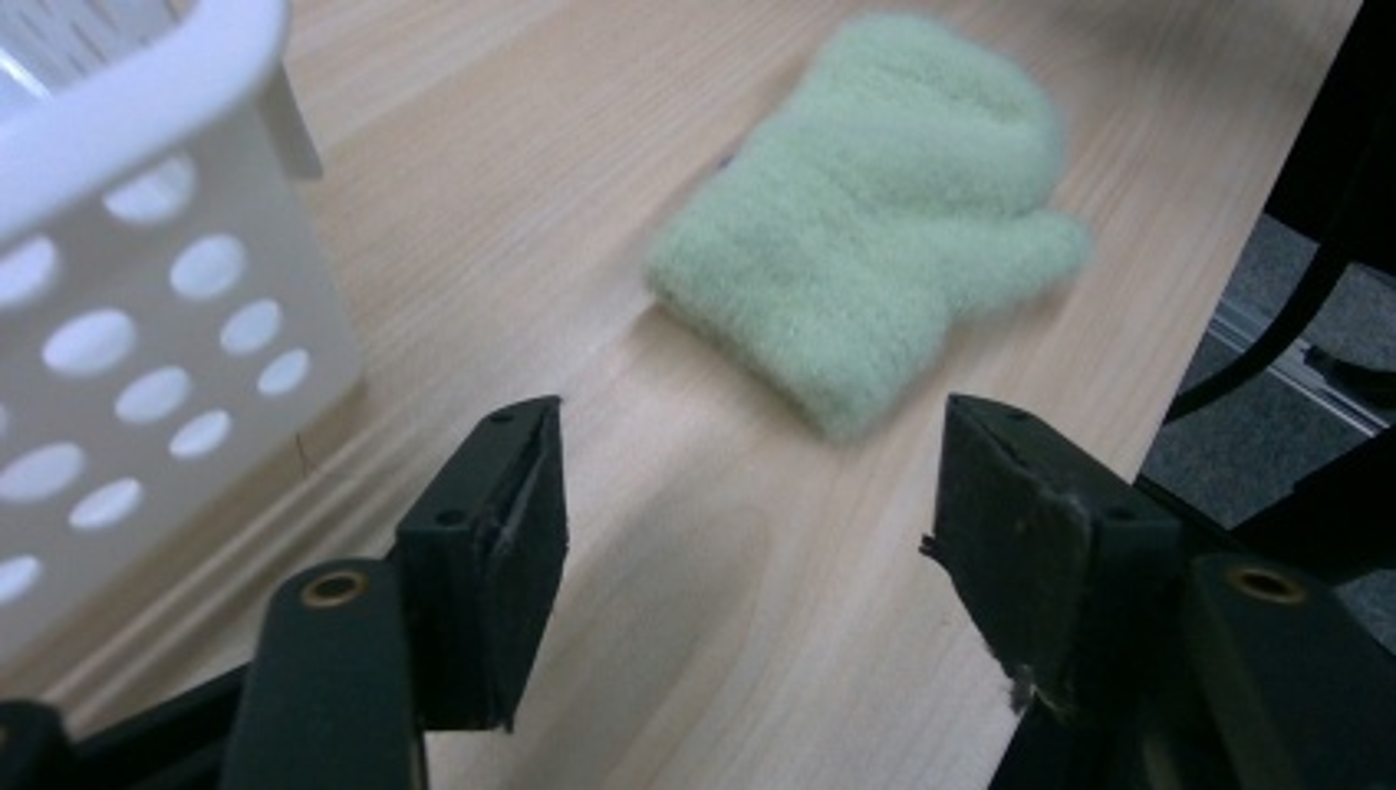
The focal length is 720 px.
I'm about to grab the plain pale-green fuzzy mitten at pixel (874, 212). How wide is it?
6.5 cm
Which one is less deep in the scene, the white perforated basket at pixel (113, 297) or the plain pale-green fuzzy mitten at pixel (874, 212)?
the white perforated basket
